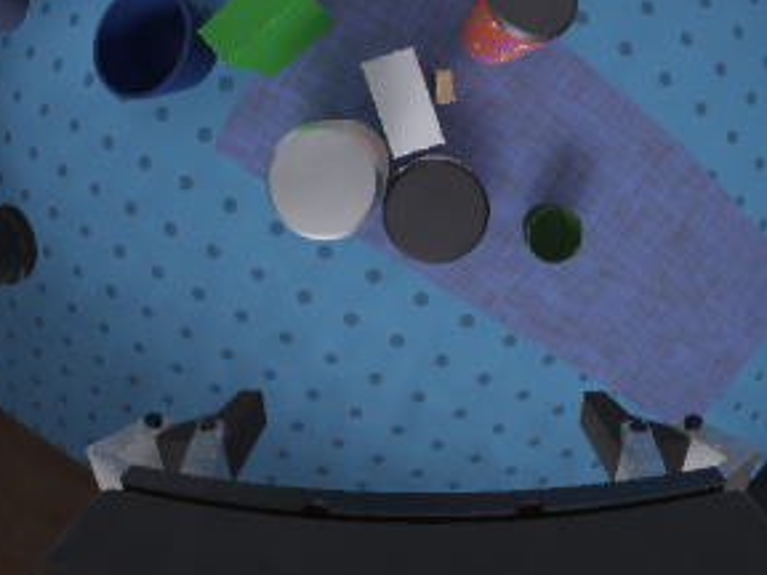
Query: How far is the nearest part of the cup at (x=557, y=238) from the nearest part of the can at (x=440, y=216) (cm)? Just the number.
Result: 3
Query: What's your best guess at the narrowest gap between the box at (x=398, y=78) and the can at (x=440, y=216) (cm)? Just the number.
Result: 1
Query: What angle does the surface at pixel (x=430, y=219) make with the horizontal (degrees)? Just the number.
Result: 0
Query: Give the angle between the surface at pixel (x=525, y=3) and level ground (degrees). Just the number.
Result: 0
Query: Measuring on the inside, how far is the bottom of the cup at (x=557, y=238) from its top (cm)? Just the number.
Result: 3
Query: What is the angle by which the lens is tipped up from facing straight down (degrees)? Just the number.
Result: 22
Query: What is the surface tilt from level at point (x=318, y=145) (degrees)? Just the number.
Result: 1
